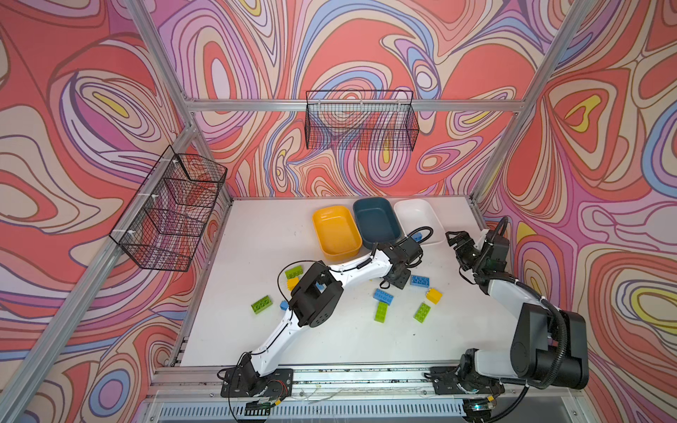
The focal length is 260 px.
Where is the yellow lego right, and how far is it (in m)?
(433, 295), 0.909 m
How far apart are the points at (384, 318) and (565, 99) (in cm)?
88.4
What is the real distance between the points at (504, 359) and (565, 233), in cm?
47.8
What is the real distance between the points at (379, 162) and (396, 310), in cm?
62.9
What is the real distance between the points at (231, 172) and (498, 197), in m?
1.184
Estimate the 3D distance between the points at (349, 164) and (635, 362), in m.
1.030
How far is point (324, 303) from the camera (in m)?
0.546
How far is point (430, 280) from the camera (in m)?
0.965
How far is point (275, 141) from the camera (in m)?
1.063
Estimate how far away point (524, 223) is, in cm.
94.7
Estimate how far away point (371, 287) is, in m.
0.950
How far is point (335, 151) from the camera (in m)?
1.107
